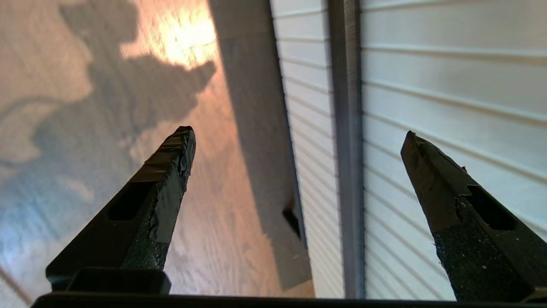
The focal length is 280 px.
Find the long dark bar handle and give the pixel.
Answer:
(346, 149)

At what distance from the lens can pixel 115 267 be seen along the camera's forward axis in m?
0.060

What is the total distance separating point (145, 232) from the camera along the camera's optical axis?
0.250ft

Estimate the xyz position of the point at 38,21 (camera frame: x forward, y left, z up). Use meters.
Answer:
(0.310, 0.270, 0.152)

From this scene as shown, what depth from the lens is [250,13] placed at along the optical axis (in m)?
0.388

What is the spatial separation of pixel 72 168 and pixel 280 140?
31.5 cm

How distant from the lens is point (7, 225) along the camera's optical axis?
0.378m

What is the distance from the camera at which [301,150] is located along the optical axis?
13.31 inches

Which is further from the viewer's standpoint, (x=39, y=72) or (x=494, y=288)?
(x=39, y=72)

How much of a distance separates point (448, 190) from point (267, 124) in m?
0.387

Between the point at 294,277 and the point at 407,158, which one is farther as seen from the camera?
the point at 294,277

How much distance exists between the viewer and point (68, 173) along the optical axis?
38.2 centimetres

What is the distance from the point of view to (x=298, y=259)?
62.0cm

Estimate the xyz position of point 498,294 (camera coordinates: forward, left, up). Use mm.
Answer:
(68, -56, -35)

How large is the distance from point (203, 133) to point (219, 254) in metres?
0.252

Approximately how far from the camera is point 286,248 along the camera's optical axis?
0.593 metres

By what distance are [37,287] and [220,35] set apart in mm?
478

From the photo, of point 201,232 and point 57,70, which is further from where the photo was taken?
point 201,232
